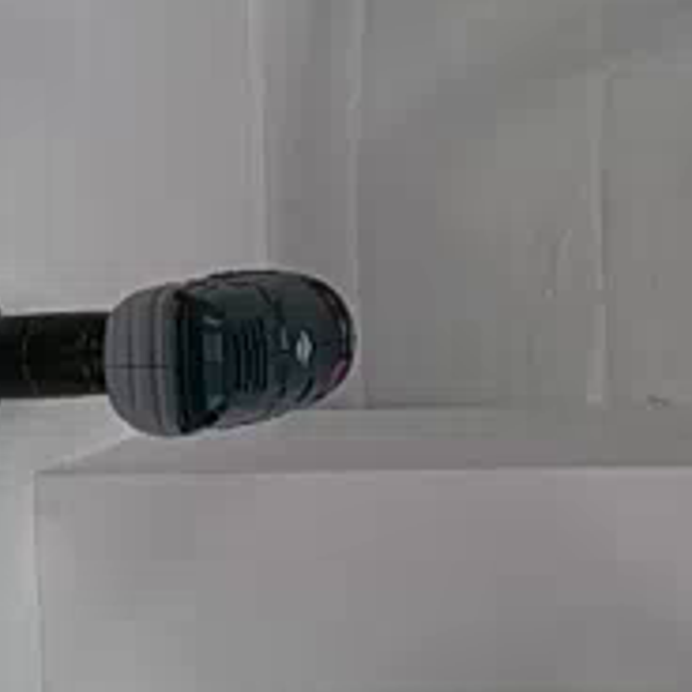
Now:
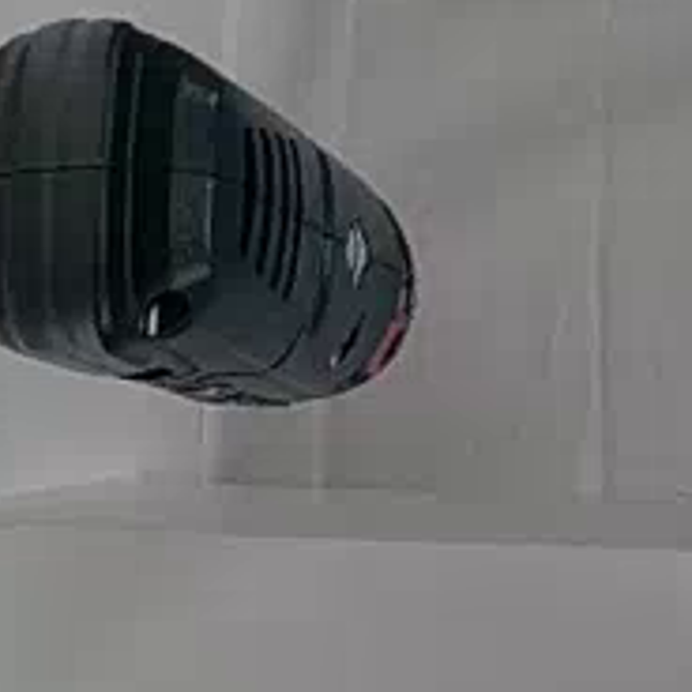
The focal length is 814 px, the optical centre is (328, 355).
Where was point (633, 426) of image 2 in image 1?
[632, 328]
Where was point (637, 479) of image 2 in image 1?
[636, 374]
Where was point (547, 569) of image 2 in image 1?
[479, 486]
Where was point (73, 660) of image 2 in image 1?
[174, 554]
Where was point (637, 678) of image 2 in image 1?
[540, 553]
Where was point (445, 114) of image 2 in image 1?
[454, 50]
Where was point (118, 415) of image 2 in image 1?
hidden
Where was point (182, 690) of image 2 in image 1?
[245, 570]
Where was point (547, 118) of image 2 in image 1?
[549, 46]
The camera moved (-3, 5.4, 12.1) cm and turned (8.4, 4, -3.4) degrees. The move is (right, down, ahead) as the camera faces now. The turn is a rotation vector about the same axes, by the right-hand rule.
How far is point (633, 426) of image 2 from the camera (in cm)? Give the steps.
Match in image 1: (632, 328)
Lens distortion: small
With the camera's turn undone = (632, 328) rotated by (-8.4, -4, 3.4) degrees = (568, 463)
Disparity in x = 568 - 633 = -65 px
Pixels from centre = 568 - 328 = 240 px
Depth = (focal length · move right - pixels from centre · move ahead) / disparity = (814 · (-3) - 240 · 12.1) / (-65) = (-2442 - 2904) / (-65) = -5346 / (-65) = 82.2 cm
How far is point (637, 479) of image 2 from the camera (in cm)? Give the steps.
Match in image 1: (636, 374)
Lens distortion: small
With the camera's turn undone = (636, 374) rotated by (-8.4, -4, 3.4) degrees = (572, 509)
Disparity in x = 572 - 637 = -65 px
Pixels from centre = 572 - 328 = 244 px
Depth = (focal length · move right - pixels from centre · move ahead) / disparity = (814 · (-3) - 244 · 12.1) / (-65) = (-2442 - 2952.4) / (-65) = -5394.4 / (-65) = 83.0 cm
